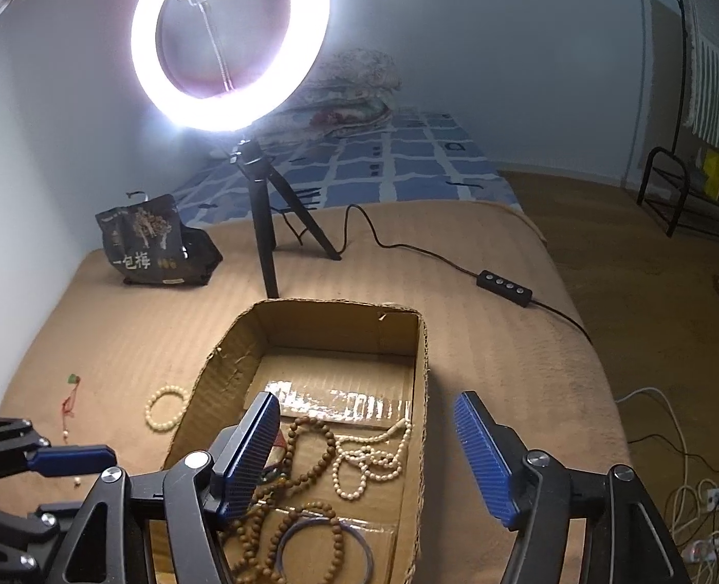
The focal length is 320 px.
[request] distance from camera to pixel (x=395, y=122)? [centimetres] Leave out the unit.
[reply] 112.1
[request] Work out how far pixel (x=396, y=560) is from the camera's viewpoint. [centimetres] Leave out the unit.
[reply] 14.9
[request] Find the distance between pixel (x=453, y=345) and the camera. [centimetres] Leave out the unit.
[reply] 30.1
